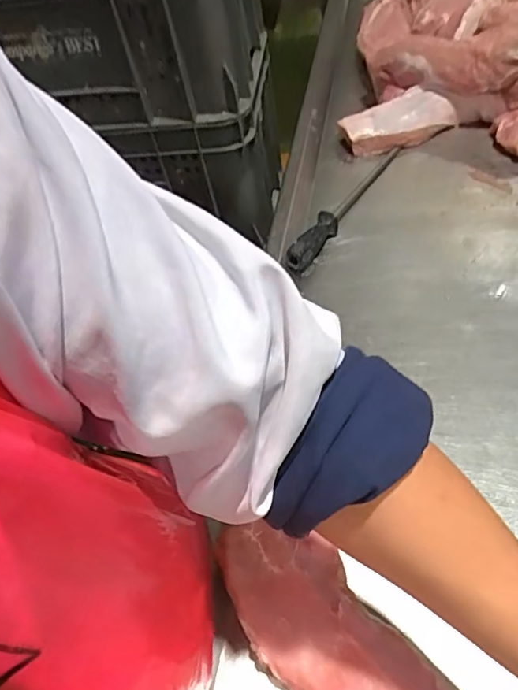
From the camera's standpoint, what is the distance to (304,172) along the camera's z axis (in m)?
1.118

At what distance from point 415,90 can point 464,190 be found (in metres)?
0.248

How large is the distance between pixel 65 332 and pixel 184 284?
0.180ft

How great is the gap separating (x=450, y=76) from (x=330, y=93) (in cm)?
31.8

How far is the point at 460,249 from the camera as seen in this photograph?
2.851 feet

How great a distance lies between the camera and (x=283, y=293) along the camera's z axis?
274mm

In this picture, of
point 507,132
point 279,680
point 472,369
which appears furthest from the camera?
point 507,132

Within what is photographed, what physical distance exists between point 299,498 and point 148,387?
0.327 feet

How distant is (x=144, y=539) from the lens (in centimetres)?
31.2

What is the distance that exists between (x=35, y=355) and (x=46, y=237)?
0.157ft

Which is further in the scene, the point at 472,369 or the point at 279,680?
the point at 472,369

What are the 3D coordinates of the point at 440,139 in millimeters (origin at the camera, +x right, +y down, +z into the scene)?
(362, -372, 1114)

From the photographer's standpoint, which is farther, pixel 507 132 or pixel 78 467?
pixel 507 132

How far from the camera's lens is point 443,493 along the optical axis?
278 mm

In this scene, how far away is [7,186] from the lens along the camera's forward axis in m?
0.223

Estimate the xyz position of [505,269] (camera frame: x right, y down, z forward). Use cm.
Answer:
(38.6, -10.1, 83.6)

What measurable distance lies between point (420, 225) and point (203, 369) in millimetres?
751

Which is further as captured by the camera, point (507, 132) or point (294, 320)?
point (507, 132)

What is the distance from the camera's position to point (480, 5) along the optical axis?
116.6 centimetres

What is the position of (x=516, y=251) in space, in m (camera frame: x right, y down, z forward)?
(0.411, -0.131, 0.856)

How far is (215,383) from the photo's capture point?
0.253 m

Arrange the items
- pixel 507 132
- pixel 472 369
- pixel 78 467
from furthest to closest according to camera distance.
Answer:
pixel 507 132
pixel 472 369
pixel 78 467

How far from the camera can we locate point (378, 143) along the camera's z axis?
1.069 m
